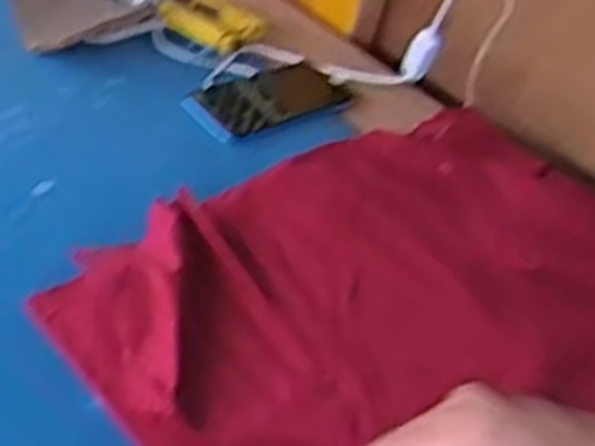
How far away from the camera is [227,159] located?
101.1 cm

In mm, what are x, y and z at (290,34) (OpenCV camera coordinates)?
(-8, -200, 1211)

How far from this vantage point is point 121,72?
1.079 meters

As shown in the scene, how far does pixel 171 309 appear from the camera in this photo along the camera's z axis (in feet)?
2.590

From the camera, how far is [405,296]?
0.902 m

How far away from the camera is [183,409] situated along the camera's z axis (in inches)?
29.89

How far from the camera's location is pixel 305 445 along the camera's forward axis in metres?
0.766

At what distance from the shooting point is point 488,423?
44.4cm

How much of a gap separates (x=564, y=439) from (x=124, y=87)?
693 mm

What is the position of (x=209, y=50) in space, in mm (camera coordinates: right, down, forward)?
(-87, -171, 1128)

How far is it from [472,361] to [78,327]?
0.928 feet

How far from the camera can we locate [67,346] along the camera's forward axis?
2.626 ft

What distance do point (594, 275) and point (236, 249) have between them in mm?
277

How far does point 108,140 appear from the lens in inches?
38.82

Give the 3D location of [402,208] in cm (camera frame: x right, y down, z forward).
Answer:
(8.4, -1.3, 96.6)

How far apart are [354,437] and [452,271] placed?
20.8 cm

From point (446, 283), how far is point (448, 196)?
0.090m
